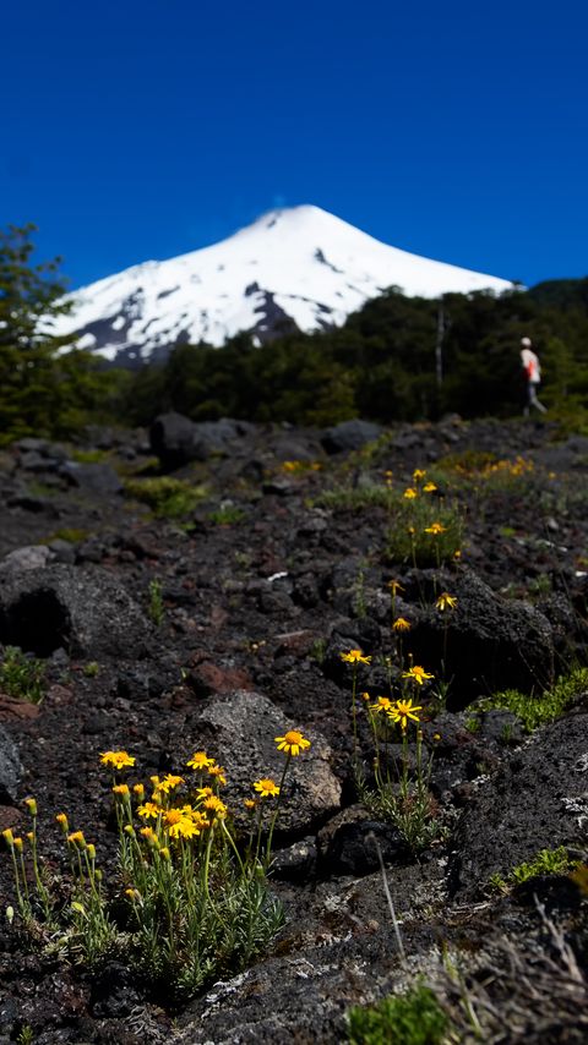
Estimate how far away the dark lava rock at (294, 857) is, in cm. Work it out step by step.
Endpoints: (300, 840), (300, 883)
Actual size ≈ 19.7 cm
Size in pixels = 883 − 840 = 43 px
Focal length ≈ 720 px
Distance = focal length × actual size ÷ size in pixels = 720 × 19.7 ÷ 43 = 329.9 cm
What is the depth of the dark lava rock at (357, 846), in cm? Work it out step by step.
Endpoints: (321, 869), (403, 841)
Actual size ≈ 38.4 cm
Size in pixels = √((403 − 321)² + (869 − 841)²) = 87 px
Distance = focal length × actual size ÷ size in pixels = 720 × 38.4 ÷ 87 = 317.8 cm
